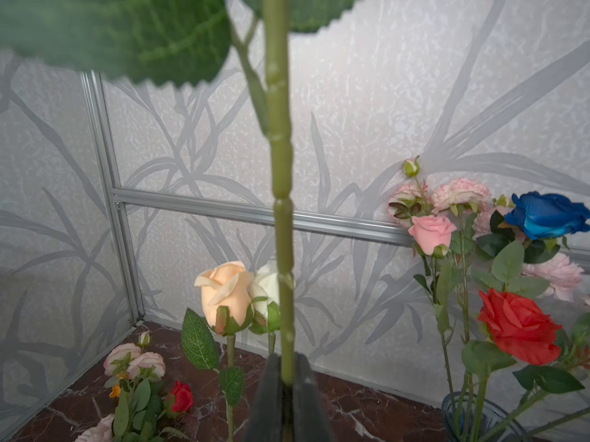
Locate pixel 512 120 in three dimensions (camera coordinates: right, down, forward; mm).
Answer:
(357, -155, 429)

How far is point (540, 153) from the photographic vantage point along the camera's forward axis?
0.432 metres

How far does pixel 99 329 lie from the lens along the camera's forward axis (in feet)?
2.342

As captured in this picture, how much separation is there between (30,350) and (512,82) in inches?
43.29

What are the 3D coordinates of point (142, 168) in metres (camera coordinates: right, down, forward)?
(-0.415, -0.134, 0.660)

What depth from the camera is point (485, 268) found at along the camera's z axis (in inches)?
14.83

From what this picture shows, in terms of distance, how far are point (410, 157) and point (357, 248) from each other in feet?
0.678

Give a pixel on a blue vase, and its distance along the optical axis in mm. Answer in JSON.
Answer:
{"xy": [475, 417], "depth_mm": 355}

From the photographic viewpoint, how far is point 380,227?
501 mm

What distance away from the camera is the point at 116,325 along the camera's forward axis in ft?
2.512

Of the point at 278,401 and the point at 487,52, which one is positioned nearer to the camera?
the point at 278,401

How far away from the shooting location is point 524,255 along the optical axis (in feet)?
1.102

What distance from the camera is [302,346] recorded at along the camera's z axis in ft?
2.251

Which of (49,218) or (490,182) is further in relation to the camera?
(49,218)

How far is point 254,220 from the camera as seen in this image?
61.8 centimetres

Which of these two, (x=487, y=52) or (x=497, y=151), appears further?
(x=497, y=151)

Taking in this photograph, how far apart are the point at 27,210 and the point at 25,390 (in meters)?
0.402

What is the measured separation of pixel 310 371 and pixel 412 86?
1.639 ft
